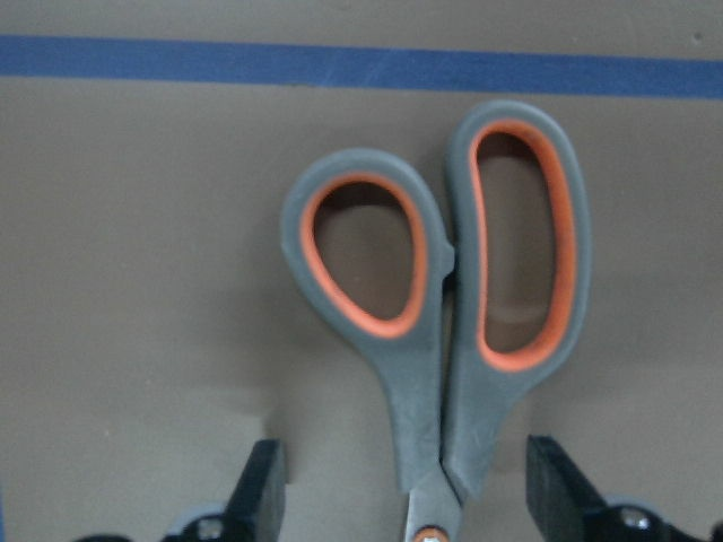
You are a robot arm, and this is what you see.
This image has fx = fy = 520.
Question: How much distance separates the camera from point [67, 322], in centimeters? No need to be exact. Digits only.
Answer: 14

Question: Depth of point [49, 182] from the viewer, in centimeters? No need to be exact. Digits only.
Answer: 14

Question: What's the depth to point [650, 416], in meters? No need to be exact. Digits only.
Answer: 0.15

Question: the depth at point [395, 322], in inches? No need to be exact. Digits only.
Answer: 5

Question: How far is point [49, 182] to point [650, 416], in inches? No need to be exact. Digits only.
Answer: 7

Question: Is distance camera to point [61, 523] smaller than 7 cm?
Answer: No.

